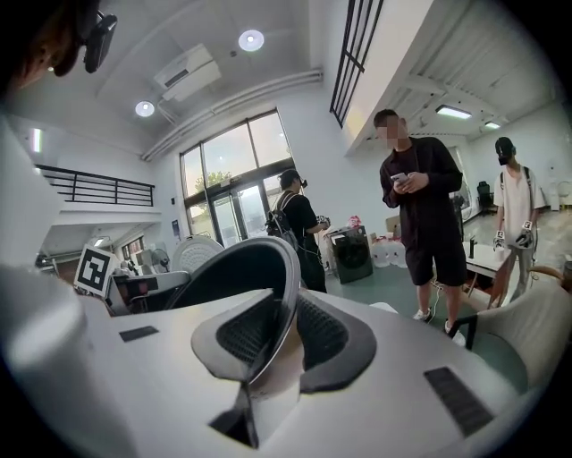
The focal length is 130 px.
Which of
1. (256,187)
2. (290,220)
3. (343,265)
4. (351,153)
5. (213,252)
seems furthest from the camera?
(256,187)

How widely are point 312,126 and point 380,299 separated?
12.240 ft

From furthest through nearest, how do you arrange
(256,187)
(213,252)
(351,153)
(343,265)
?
(256,187), (351,153), (343,265), (213,252)

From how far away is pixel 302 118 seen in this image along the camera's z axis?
290.9 cm

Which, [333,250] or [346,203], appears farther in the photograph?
[346,203]

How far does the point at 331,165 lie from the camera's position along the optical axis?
286.3 cm

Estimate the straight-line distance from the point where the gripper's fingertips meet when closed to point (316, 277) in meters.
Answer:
1.134

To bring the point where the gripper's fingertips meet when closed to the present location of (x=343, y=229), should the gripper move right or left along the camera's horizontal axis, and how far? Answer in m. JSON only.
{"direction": "right", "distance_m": 0.974}

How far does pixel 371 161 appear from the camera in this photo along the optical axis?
271.4cm

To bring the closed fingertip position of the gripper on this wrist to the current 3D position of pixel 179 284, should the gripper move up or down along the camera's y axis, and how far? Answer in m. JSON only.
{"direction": "down", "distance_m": 0.045}

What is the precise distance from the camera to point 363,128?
1.738 metres

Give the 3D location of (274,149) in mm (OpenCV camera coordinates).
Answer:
(-299, -1953, 3286)

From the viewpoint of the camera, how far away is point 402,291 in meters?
1.391

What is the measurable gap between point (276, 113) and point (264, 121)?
434 mm

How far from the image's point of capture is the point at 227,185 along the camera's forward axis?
11.217ft

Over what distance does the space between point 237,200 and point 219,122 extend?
2426 millimetres

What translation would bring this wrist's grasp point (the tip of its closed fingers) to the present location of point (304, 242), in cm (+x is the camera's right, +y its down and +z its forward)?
(16.2, 10.7, 103.8)

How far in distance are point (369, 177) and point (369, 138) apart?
97.2cm

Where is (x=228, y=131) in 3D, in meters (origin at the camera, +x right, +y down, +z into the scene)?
(-1.756, -2.829, 3.451)

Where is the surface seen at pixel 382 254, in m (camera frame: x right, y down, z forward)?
(1.710, 0.541, 2.091)

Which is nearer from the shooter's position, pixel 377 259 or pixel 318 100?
pixel 377 259

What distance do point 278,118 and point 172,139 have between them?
334.9cm

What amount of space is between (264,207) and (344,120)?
2792mm

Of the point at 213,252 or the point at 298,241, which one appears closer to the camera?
the point at 213,252

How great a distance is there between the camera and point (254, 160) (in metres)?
3.357

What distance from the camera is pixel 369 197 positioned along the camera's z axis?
276.3 cm

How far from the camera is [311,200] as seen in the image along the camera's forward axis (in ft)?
9.787
